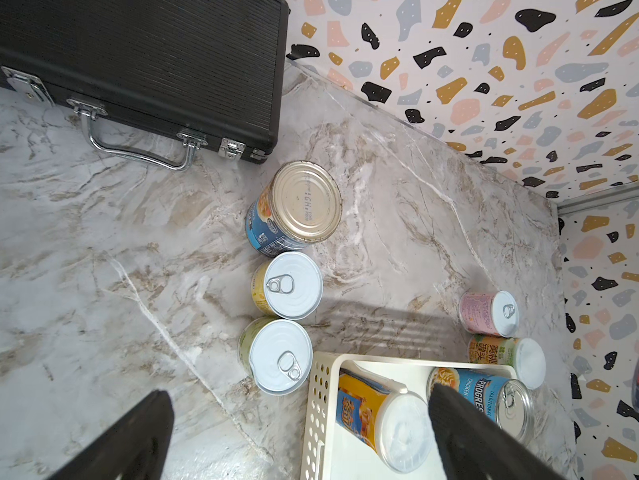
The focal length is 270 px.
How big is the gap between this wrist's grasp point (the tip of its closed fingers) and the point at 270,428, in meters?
0.29

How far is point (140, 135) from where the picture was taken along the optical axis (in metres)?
0.32

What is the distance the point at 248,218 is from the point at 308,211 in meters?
0.10

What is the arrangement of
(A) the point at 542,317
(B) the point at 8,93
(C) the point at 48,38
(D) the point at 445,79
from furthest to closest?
(A) the point at 542,317
(D) the point at 445,79
(B) the point at 8,93
(C) the point at 48,38

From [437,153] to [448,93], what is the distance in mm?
104

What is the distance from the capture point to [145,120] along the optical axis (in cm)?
29.3

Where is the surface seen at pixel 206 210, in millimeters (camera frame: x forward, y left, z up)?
(338, 146, 35)

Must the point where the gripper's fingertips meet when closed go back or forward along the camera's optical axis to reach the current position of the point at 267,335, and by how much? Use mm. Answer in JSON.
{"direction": "forward", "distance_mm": 194}

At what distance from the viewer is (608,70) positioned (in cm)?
45.2

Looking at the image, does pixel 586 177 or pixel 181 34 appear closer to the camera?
pixel 181 34

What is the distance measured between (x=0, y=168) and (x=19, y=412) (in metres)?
0.22

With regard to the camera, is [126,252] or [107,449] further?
[126,252]

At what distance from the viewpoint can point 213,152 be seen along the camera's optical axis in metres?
0.36

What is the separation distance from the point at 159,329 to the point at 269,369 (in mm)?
132

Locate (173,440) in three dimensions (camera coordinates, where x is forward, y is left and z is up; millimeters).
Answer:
(278, 161, -206)

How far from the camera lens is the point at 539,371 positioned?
0.46 meters

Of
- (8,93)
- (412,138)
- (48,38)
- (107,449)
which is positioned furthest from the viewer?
(412,138)

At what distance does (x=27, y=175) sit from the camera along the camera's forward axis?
25.9 cm

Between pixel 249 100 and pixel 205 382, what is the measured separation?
317 mm

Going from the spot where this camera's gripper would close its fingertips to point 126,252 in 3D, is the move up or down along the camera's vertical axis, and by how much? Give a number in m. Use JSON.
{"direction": "up", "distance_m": 0.040}

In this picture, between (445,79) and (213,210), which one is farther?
(445,79)

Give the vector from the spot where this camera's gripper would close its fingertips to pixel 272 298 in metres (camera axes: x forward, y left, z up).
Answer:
(0.205, 0.047, -0.008)

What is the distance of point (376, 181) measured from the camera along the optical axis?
1.586 ft

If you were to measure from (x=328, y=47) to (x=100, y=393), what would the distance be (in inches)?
20.87

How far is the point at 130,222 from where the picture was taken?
11.63 inches

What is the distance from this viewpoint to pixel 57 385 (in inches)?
9.49

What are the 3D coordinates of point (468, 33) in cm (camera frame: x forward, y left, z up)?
(41.5, -21.2, 27.8)
